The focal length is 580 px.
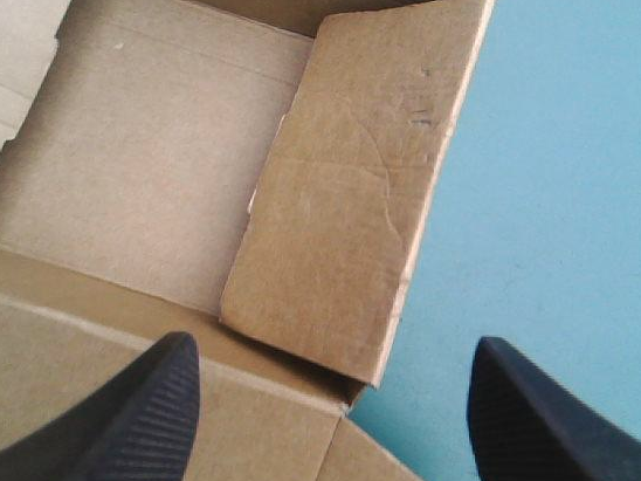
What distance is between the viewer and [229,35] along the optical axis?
342 mm

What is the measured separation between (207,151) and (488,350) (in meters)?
0.253

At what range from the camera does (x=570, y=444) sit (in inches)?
3.18

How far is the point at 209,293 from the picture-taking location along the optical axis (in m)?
0.322

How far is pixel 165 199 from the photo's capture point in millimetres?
329

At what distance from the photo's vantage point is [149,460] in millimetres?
94

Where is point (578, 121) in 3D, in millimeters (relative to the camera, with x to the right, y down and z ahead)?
(157, -73, 350)

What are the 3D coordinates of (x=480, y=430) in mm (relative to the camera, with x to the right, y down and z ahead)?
(31, 37, 115)

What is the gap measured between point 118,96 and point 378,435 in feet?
0.797

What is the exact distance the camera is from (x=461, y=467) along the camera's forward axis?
0.325m

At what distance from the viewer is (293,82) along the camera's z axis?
340mm

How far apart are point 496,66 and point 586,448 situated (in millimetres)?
313

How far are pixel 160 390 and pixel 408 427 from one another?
254 mm

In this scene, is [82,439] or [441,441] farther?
[441,441]

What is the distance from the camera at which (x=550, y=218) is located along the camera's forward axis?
1.125 ft

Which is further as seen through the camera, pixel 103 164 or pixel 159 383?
pixel 103 164

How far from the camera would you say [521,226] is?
34.2 cm

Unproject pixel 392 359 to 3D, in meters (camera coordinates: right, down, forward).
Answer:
(0.041, 0.068, 0.332)

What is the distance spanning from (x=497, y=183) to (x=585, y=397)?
0.132m

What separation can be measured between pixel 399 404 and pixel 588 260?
14.0cm

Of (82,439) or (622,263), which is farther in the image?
(622,263)
